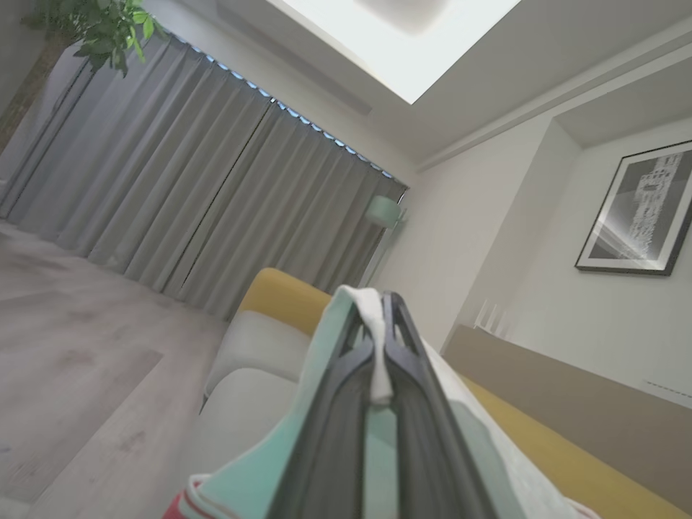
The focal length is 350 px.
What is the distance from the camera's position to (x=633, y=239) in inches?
50.94

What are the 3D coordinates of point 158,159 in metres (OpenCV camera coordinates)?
(-1.592, -0.853, 3.153)

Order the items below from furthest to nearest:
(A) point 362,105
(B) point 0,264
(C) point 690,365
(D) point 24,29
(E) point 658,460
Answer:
1. (A) point 362,105
2. (D) point 24,29
3. (B) point 0,264
4. (C) point 690,365
5. (E) point 658,460

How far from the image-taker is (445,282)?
200.9cm

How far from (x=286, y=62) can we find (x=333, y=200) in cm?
126.0

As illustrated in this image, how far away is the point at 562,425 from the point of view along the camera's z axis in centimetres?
97.2

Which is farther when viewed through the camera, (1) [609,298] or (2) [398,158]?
(2) [398,158]

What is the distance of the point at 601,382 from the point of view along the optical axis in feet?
3.046

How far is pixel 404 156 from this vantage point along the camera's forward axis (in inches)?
140.42

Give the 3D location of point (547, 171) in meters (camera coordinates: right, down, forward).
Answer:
(1.088, -0.481, 1.824)

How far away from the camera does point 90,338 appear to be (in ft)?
5.560

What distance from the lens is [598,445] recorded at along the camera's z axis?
852 mm

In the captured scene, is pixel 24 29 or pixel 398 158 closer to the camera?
pixel 24 29

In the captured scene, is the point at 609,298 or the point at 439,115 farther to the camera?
the point at 439,115

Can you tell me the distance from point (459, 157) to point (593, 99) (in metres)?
1.260

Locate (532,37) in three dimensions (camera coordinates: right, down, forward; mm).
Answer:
(923, -1105, 1684)

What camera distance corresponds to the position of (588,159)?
70.34 inches

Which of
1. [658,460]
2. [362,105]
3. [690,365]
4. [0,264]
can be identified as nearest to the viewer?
[658,460]

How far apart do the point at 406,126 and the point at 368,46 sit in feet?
2.633

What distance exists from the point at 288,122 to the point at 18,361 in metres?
2.755

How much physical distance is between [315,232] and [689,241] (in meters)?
2.777

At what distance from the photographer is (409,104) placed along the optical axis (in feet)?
9.137

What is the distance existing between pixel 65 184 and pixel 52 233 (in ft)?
1.327
